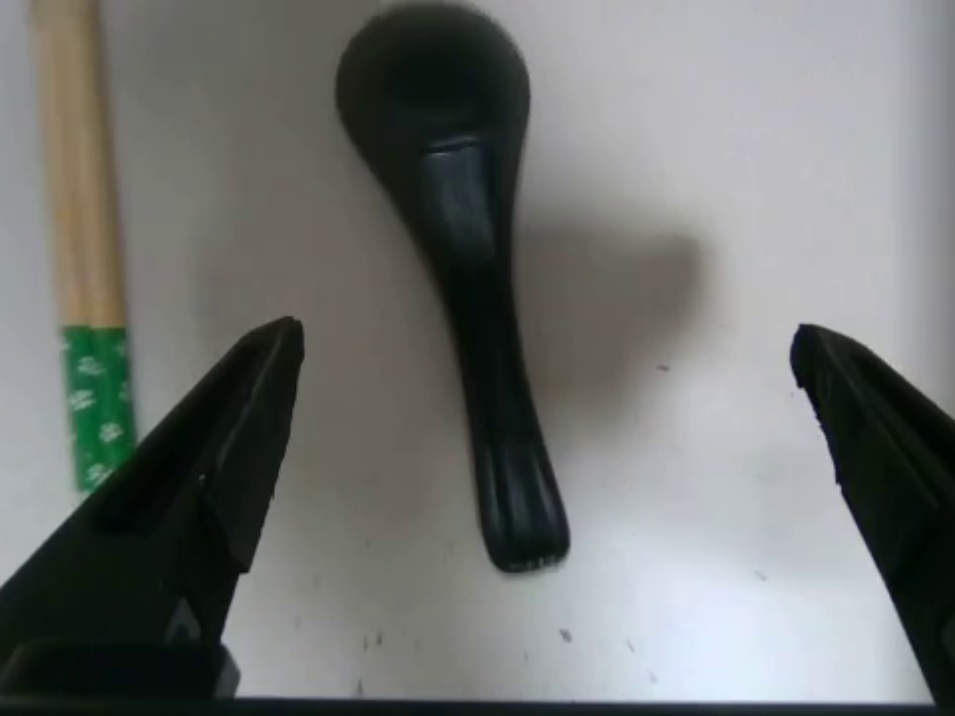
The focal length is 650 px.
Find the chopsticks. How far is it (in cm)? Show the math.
Pixel: (80, 259)
Edges: (52, 247), (119, 241)
Span in the image = √((119 − 52)² + (247 − 241)²) = 67 px
True span ≈ 1.7 cm
Distance = focal length × true span ÷ span in the image = 650 × 1.7 ÷ 67 = 16.5 cm
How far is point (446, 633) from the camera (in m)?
0.18
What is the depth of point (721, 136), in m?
0.17
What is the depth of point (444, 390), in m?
0.18
